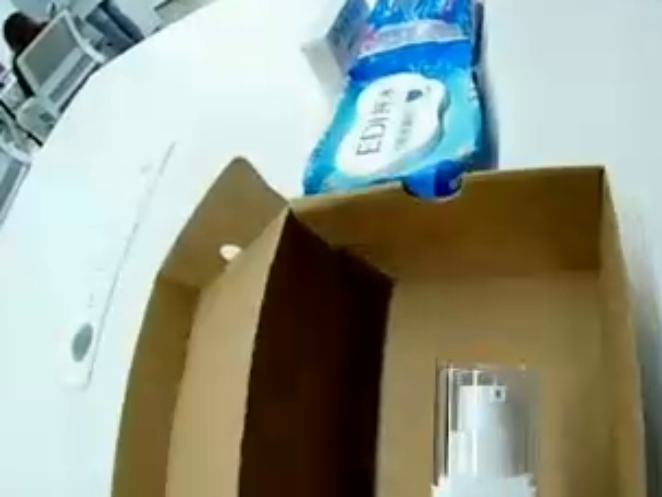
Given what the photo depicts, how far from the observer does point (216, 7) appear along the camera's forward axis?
2.610 feet

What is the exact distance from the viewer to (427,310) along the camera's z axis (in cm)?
26.4

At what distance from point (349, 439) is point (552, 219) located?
15.7 cm

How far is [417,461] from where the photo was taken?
222mm

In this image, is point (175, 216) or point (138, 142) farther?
point (138, 142)

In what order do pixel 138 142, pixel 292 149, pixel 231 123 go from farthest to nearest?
1. pixel 138 142
2. pixel 231 123
3. pixel 292 149

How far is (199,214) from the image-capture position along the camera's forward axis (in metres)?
0.268

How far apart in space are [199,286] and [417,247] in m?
0.173

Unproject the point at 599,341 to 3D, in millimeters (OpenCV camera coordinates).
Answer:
(140, 47, 209)

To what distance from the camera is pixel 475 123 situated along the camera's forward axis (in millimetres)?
293

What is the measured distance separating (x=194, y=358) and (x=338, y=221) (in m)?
0.140

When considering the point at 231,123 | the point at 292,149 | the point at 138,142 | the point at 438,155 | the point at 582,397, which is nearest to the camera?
the point at 582,397

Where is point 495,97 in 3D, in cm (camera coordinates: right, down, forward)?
(12.3, -12.6, 34.3)

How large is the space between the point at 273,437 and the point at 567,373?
152mm

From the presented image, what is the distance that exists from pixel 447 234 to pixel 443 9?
0.239 m

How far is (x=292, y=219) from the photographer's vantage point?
0.233 metres

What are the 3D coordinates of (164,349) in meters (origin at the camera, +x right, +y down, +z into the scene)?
(-0.126, 0.066, 0.319)

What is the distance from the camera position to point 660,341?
0.637 feet

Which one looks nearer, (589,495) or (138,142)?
(589,495)

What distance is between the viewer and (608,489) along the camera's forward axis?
0.169 m

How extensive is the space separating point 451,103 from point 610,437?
9.47 inches

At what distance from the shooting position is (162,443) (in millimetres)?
292
